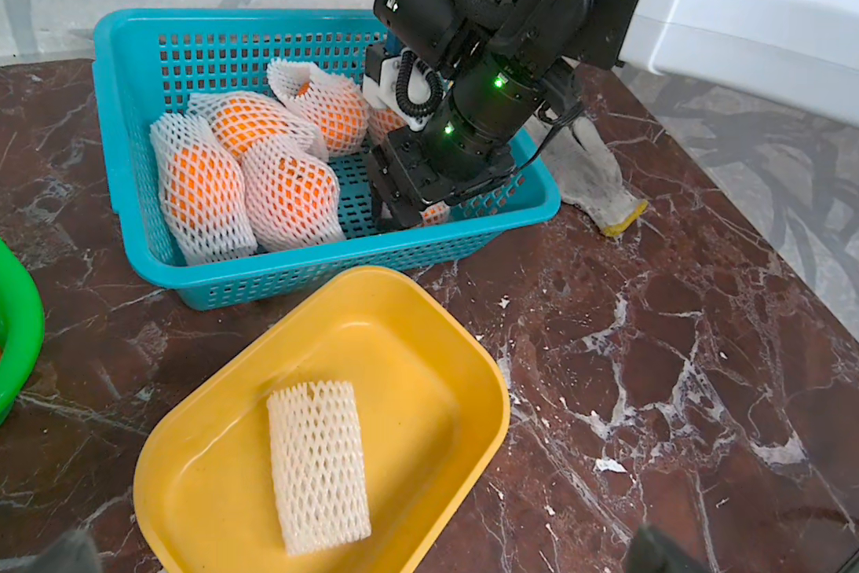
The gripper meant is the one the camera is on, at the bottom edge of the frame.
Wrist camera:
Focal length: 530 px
> Tell me how much farther the gripper must advance to line up with the yellow tray seen at (375, 283).
309mm
> how much left or right till im lined up with the yellow tray seen at (375, 283)
right by 14mm
